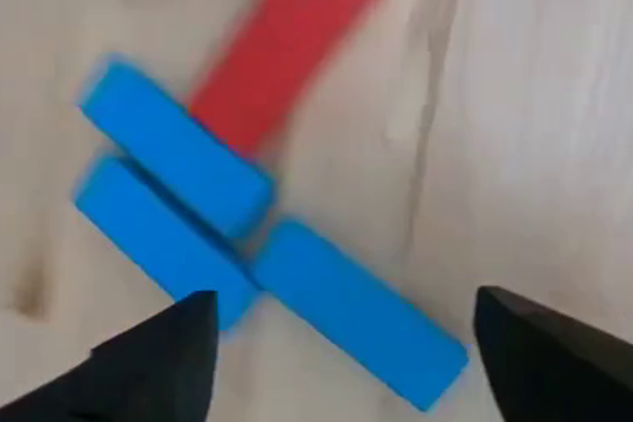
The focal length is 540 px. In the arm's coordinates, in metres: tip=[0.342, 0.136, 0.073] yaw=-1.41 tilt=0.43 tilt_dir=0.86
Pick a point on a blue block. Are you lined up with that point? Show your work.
Blue block: pixel (314, 278)
Going straight down, the gripper lands at: (390, 269)
Offset right in the picture ≈ -0.023 m
Offset up in the picture ≈ -0.002 m
Picture right, in the arm's axes = (cos(yaw), sin(yaw)) = (cos(-1.41), sin(-1.41)) = (0.160, -0.987)
Picture up, in the arm's axes = (-sin(yaw), cos(yaw)) = (0.987, 0.160)
Move = offset right × picture right + offset up × picture up = -0.023 × (0.160, -0.987) + (-0.002) × (0.987, 0.160) = (-0.006, 0.022) m
Goal = tip + move = (0.342, 0.136) + (-0.006, 0.022) = (0.336, 0.158) m
Distance to move = √((-0.006)² + 0.022²) = 0.023 m
Lined up (within 0.02 m)? 0.023 ≥ 0.02, so no
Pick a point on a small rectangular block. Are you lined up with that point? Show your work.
Small rectangular block: pixel (215, 181)
Going straight down, the gripper lands at: (390, 269)
Offset right in the picture ≈ -0.057 m
Offset up in the picture ≈ 0.029 m
Picture right, in the arm's axes = (cos(yaw), sin(yaw)) = (cos(-1.41), sin(-1.41)) = (0.160, -0.987)
Picture up, in the arm's axes = (-sin(yaw), cos(yaw)) = (0.987, 0.160)
Move = offset right × picture right + offset up × picture up = -0.057 × (0.160, -0.987) + 0.029 × (0.987, 0.160) = (0.020, 0.061) m
Goal = tip + move = (0.342, 0.136) + (0.020, 0.061) = (0.362, 0.197) m
Distance to move = √(0.020² + 0.061²) = 0.064 m
Lined up (within 0.02 m)? 0.064 ≥ 0.02, so no
